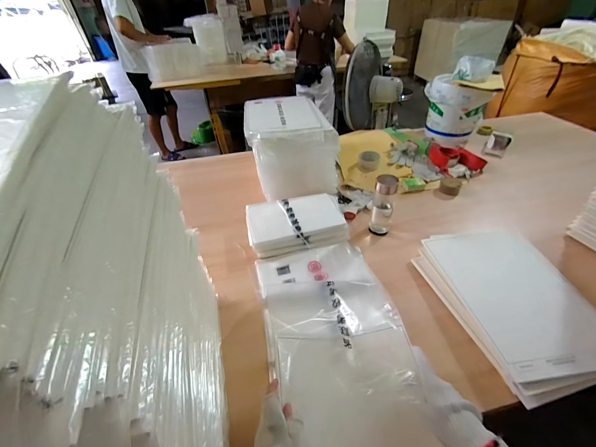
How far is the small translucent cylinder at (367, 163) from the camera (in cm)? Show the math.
Edges: (358, 161), (379, 161)
Actual size ≈ 9.3 cm
Size in pixels = 379 - 358 = 21 px
Focal length ≈ 280 px
Distance = focal length × actual size / size in pixels = 280 × 9.3 / 21 = 124.0 cm
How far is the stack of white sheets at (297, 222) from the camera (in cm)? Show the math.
Edges: (247, 234), (344, 217)
Actual size ≈ 32.0 cm
Size in pixels = √((344 - 247)² + (234 - 217)²) = 98 px
Distance = focal length × actual size / size in pixels = 280 × 32.0 / 98 = 91.4 cm
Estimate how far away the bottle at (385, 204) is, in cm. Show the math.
Edges: (389, 174), (376, 235)
Actual size ≈ 19.0 cm
Size in pixels = √((389 - 376)² + (235 - 174)²) = 62 px
Distance = focal length × actual size / size in pixels = 280 × 19.0 / 62 = 85.8 cm
